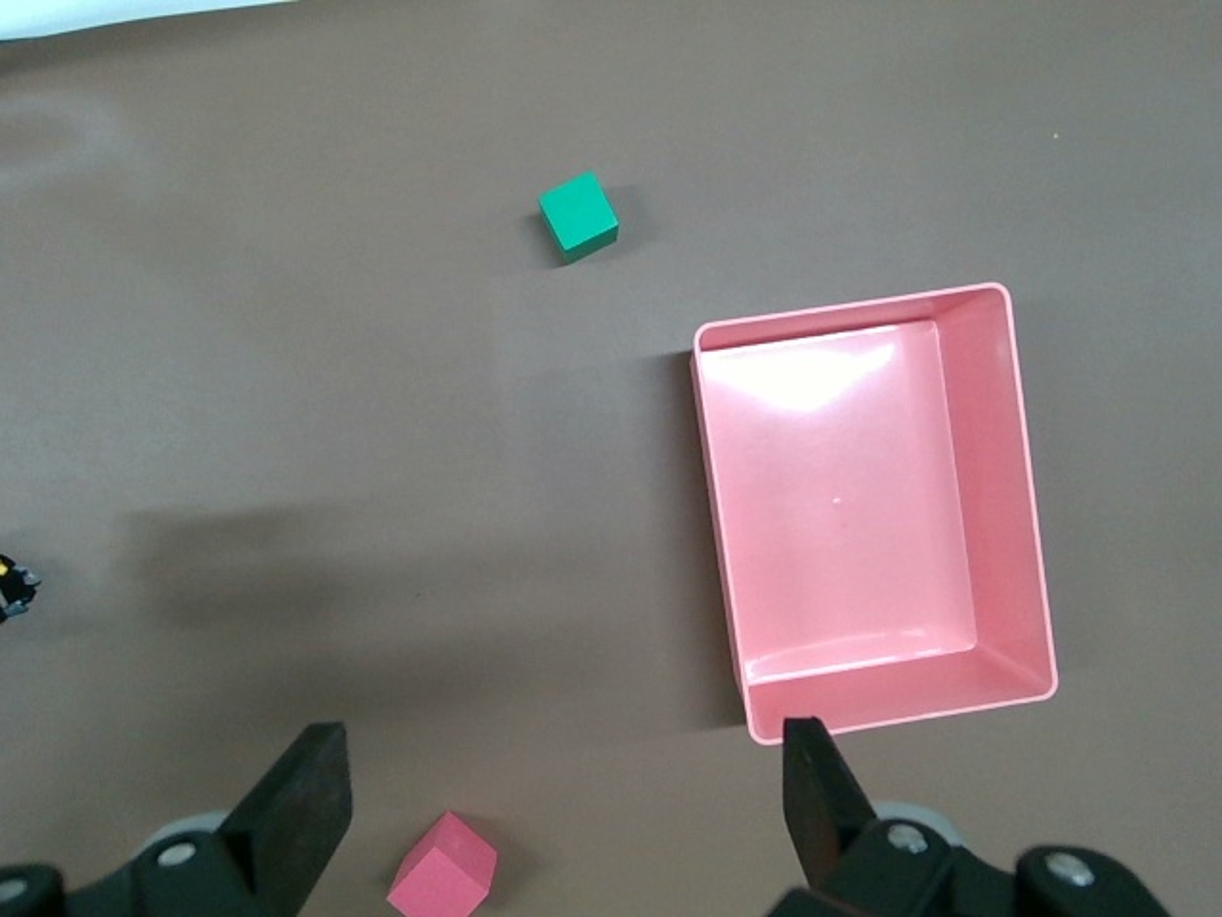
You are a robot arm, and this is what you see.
Give me the width of the green cube, please. Roughly is fine.

About 5 cm across.

